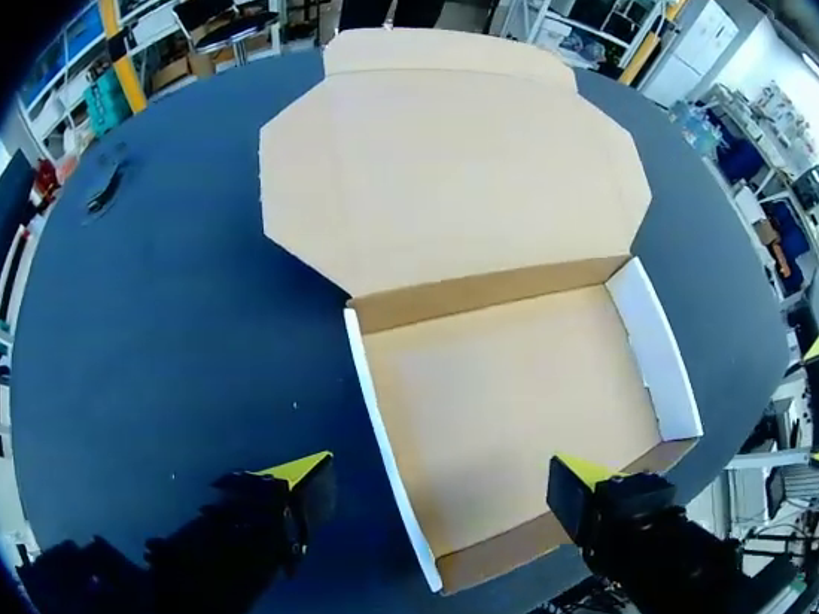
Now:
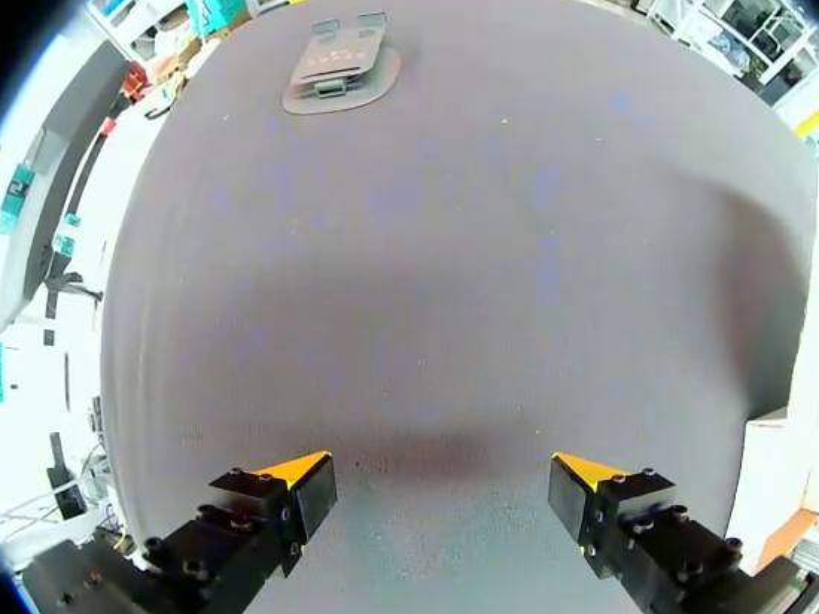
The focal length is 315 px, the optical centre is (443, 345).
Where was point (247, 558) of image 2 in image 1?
on the gripper
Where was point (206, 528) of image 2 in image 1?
on the gripper
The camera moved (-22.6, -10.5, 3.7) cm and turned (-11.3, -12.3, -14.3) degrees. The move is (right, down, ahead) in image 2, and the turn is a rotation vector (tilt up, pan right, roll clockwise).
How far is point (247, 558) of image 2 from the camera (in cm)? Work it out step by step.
Match in image 1: it moves with the camera, so can't triangulate
Depth by eye ≈ 4.7 cm
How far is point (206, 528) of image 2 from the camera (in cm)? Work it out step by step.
Match in image 1: it moves with the camera, so can't triangulate
Depth by eye ≈ 4.9 cm
